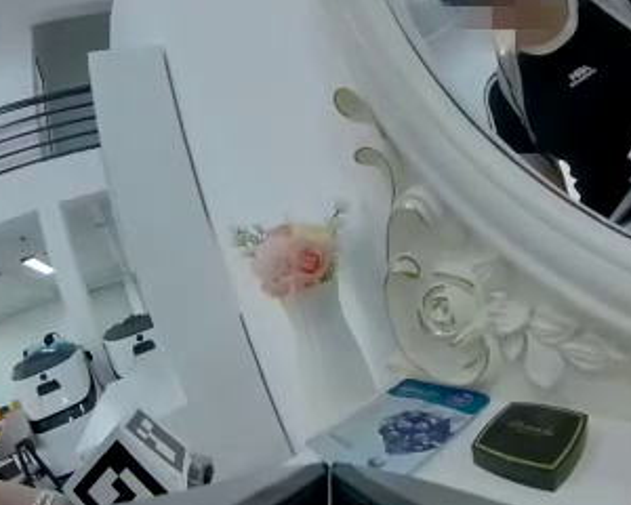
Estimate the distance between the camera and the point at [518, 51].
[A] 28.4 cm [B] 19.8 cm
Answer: [B] 19.8 cm
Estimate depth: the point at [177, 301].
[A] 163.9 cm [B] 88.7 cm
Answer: [B] 88.7 cm
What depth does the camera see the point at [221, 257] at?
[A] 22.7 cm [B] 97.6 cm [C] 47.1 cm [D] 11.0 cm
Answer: [B] 97.6 cm
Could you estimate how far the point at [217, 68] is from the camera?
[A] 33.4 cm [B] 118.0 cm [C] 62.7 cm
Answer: [C] 62.7 cm
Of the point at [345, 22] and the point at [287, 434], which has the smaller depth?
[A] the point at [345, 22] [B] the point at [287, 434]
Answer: [A] the point at [345, 22]
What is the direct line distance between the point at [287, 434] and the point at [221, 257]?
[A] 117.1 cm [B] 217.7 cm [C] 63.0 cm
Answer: [C] 63.0 cm
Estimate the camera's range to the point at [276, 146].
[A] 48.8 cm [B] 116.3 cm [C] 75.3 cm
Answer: [A] 48.8 cm
